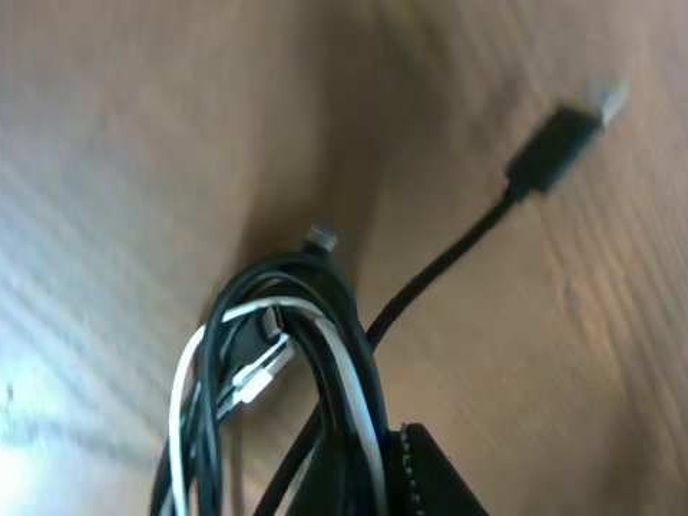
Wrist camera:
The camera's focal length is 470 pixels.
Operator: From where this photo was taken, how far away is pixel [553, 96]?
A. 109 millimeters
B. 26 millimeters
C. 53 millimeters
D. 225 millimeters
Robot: D
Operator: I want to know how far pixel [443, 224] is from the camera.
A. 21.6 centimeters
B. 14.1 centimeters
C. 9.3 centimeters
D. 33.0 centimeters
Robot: A
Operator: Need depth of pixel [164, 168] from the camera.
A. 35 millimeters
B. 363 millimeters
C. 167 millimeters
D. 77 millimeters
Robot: C
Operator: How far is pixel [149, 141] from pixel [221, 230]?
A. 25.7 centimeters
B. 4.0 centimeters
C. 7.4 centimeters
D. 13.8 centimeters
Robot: B
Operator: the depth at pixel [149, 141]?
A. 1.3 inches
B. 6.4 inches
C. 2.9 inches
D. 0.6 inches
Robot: B
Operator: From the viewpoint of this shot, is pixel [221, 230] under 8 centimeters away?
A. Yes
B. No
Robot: B
